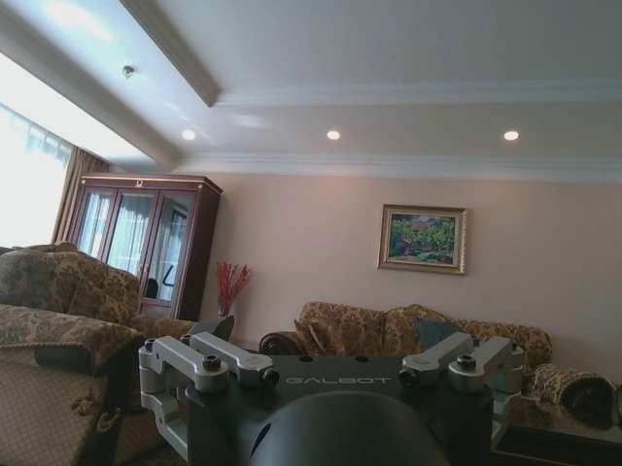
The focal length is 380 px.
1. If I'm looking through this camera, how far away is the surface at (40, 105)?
3.34 meters
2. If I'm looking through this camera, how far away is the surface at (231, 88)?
3.27 meters
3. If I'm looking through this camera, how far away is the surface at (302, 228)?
3.96 meters
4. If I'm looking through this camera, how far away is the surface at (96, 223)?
4.17 meters
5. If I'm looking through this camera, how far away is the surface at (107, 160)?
4.53 meters
